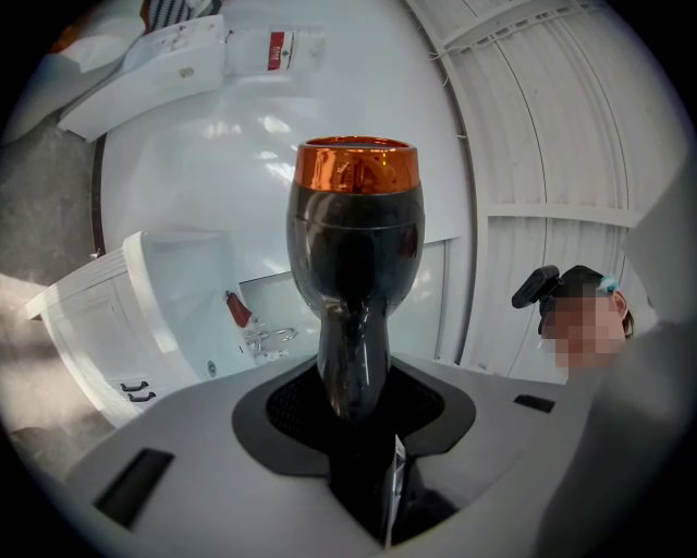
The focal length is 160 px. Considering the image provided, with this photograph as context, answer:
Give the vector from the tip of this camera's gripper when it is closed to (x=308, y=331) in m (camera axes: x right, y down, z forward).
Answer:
(-0.319, 0.362, 1.034)

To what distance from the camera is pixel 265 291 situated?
94.5cm

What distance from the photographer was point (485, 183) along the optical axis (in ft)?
4.153

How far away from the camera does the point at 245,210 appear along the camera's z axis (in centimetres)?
68.3

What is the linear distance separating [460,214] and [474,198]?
1.107ft

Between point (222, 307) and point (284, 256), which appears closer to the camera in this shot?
point (222, 307)

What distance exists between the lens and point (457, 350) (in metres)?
2.006

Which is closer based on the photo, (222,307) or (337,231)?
(337,231)

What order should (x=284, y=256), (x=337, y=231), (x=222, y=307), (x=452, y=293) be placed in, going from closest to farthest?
1. (x=337, y=231)
2. (x=222, y=307)
3. (x=284, y=256)
4. (x=452, y=293)

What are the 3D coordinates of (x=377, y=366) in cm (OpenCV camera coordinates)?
(1.3, 4.6, 7.6)

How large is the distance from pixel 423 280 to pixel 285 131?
1.673m

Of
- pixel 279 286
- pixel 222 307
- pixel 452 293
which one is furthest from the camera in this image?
pixel 452 293

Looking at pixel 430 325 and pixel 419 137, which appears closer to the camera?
pixel 419 137

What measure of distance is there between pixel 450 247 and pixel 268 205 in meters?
1.799

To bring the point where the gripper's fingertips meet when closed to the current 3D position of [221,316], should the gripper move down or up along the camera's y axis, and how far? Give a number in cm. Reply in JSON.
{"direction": "down", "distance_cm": 13.0}

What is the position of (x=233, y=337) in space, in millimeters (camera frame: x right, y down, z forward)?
(-552, 293, 649)

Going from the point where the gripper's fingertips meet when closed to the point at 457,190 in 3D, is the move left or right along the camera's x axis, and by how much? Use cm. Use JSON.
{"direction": "right", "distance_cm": 106.6}

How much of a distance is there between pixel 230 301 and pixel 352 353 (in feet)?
2.620

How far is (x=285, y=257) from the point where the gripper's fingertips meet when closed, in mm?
798

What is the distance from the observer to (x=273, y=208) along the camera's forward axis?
0.743 metres

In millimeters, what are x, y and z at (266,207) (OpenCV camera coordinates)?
(-419, -333, 725)

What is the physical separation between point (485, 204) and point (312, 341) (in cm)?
204.8

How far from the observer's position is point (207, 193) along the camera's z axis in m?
0.579

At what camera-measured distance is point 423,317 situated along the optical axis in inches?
70.59

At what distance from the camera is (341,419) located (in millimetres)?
68

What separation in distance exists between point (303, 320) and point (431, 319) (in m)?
1.581

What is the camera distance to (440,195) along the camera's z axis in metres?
1.264
